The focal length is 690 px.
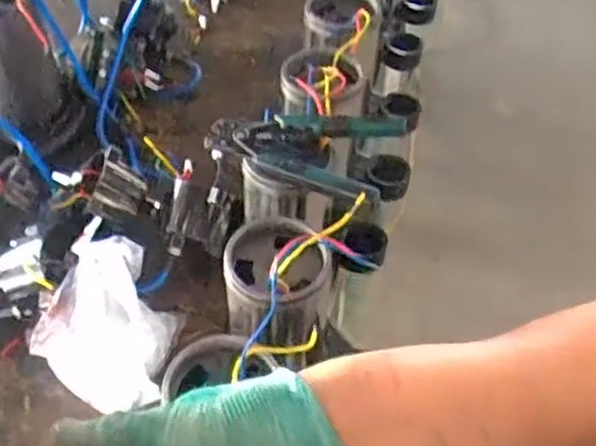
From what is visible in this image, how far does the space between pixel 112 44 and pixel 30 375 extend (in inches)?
18.54

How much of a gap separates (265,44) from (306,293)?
1.926 ft

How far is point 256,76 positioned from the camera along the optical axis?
1.020 meters

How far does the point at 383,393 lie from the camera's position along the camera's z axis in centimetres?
35.3

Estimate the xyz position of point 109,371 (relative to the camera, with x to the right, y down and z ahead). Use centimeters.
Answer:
(-18.3, 14.5, 66.7)

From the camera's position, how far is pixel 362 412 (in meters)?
0.348

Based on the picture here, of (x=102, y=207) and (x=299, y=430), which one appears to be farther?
(x=102, y=207)

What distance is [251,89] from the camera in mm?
1006

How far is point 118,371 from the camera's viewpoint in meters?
0.668

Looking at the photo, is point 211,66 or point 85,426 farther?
point 211,66

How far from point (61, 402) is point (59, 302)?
0.366 ft

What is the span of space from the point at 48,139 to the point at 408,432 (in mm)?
682

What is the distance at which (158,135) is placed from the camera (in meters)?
0.913

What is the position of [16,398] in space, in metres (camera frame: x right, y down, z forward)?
(-0.277, 0.174, 0.672)

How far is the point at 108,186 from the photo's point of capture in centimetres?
75.9

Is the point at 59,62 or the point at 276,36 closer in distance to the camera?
the point at 59,62

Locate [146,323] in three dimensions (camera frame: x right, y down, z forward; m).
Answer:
(-0.147, 0.098, 0.670)

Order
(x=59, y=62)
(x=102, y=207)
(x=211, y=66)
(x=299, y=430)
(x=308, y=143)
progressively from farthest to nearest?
(x=211, y=66) > (x=59, y=62) > (x=102, y=207) > (x=308, y=143) > (x=299, y=430)

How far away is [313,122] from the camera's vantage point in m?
0.646

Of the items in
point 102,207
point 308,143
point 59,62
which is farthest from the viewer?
point 59,62

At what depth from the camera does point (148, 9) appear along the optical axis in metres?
0.965

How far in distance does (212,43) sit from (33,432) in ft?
1.931

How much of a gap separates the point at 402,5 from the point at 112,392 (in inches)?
29.42
